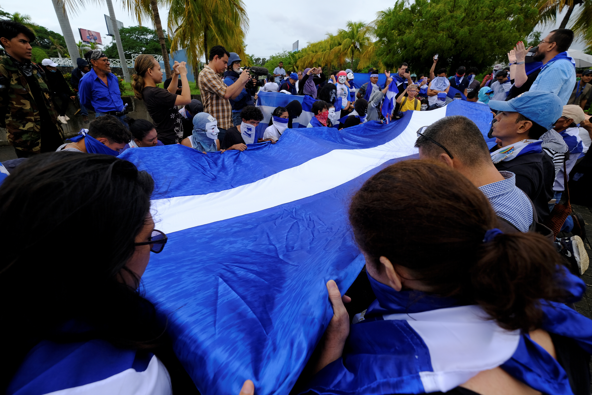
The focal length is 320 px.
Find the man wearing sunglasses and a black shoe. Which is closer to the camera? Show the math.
Man wearing sunglasses: pixel (475, 166), depth ≈ 122.9 cm
Black shoe: pixel (574, 253), depth ≈ 142.3 cm
Depths: 122.9 < 142.3
Closer to the camera: man wearing sunglasses
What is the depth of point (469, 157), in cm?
124.2
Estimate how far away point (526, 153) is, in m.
1.414
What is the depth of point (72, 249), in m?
0.640
